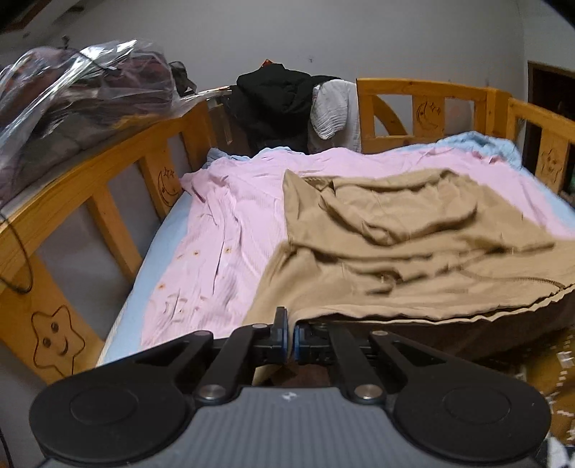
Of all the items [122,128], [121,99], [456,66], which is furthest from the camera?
[456,66]

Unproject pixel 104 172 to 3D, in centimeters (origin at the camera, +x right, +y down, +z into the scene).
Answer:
(-32.6, -13.1, 36.5)

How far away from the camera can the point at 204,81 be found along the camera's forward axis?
2.017m

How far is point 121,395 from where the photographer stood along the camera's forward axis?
49mm

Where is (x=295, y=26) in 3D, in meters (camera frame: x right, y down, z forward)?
(0.031, -1.932, 1.736)

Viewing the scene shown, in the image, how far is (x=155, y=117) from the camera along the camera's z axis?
478 mm

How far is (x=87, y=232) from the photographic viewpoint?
34.3 centimetres

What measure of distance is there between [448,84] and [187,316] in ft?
3.255

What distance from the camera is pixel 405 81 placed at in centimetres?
68.1

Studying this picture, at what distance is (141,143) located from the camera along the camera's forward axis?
1.567 ft

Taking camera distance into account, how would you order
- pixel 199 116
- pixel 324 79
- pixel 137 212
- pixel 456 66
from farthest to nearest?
pixel 456 66 > pixel 324 79 > pixel 199 116 > pixel 137 212

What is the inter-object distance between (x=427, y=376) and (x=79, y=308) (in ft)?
1.410

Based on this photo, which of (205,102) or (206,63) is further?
(206,63)

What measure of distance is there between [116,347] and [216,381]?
349 mm

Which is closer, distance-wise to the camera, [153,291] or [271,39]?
[153,291]

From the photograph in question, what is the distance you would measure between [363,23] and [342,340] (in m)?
2.657

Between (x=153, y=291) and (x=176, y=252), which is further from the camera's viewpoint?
(x=176, y=252)

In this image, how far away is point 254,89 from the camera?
3.126 ft

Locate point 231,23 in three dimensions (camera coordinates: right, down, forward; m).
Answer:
(-0.542, -1.987, 1.694)

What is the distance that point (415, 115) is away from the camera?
0.748 m

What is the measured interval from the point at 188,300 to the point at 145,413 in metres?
0.340

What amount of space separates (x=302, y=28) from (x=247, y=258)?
2.344 metres

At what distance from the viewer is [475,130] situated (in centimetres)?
75.9
